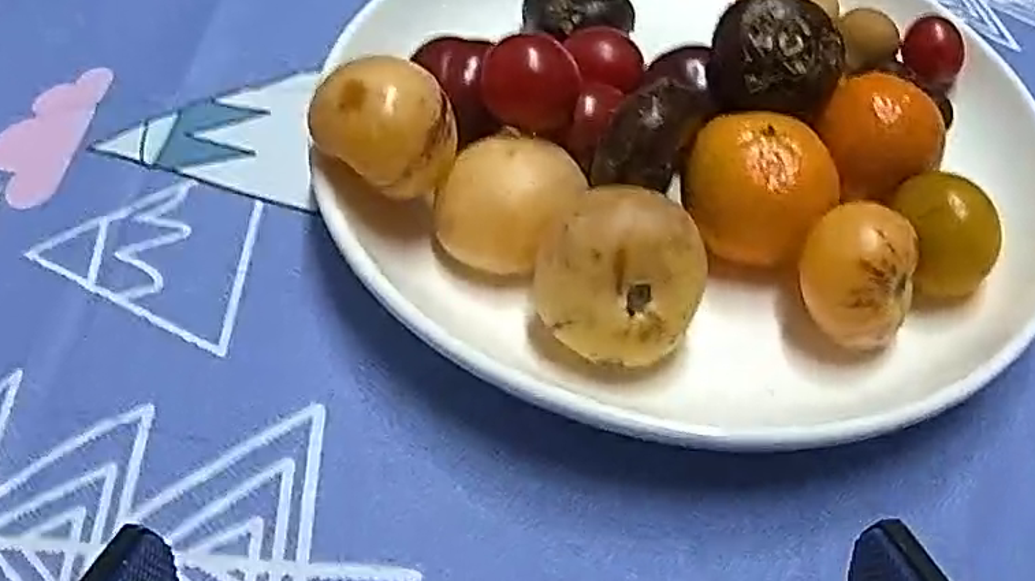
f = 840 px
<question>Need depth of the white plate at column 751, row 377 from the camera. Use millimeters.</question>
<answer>228</answer>
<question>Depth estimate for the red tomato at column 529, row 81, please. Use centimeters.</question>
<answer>23.7</answer>
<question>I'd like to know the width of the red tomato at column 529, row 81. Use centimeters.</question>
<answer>2.9</answer>
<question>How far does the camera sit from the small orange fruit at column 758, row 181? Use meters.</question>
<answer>0.227</answer>
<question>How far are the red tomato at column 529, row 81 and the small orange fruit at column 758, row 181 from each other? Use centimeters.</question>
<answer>7.1</answer>
